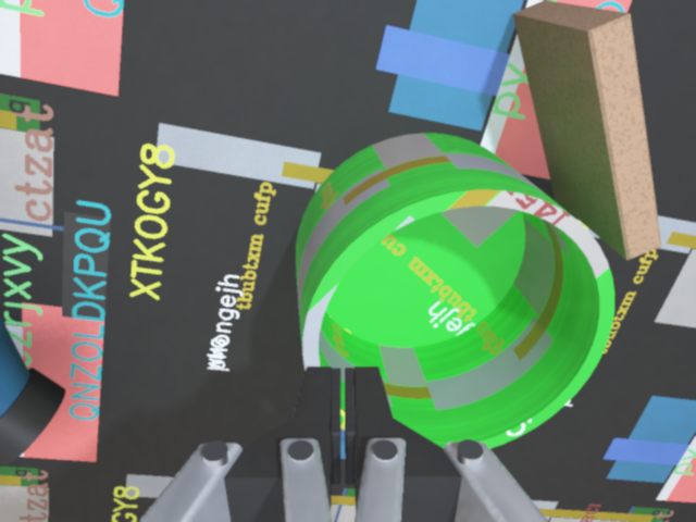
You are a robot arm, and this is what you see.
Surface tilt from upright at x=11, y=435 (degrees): 71
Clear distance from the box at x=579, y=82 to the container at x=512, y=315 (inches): 0.3
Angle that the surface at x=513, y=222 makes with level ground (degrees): 0
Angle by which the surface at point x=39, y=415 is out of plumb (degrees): 35
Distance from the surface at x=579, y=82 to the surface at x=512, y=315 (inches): 3.7
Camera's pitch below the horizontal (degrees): 62
